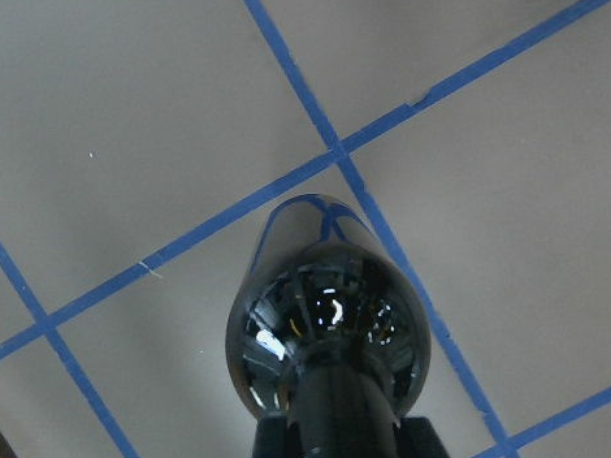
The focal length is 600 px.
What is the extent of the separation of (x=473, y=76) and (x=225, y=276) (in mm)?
209

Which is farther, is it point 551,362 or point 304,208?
point 551,362

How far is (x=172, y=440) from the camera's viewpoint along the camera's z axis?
1.417 feet

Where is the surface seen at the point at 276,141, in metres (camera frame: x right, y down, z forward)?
(-0.019, -0.058, 0.398)

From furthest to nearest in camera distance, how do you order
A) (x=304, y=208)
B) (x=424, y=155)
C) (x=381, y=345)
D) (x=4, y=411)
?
1. (x=4, y=411)
2. (x=424, y=155)
3. (x=304, y=208)
4. (x=381, y=345)

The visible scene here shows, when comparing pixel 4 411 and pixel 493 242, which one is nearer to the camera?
pixel 493 242

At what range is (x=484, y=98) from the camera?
0.389 metres

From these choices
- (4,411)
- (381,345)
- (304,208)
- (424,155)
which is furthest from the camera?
(4,411)

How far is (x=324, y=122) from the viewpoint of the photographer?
0.395 meters

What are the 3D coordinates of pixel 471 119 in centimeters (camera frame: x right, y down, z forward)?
(10.7, -7.1, 39.1)

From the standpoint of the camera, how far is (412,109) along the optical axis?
15.42 inches

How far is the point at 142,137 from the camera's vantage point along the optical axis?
1.317 feet

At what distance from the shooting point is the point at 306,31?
388 mm

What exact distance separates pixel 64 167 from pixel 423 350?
0.295 m

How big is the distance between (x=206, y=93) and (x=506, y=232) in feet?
0.714

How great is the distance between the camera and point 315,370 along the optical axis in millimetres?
178

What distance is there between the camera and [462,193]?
39.8cm

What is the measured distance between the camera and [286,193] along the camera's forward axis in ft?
1.319

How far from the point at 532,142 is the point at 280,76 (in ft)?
0.552

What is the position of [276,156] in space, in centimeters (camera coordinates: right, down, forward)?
(-1.9, -4.8, 40.0)

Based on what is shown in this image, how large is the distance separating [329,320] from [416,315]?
0.036m

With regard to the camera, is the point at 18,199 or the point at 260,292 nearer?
the point at 260,292

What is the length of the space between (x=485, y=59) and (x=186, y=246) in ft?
0.755
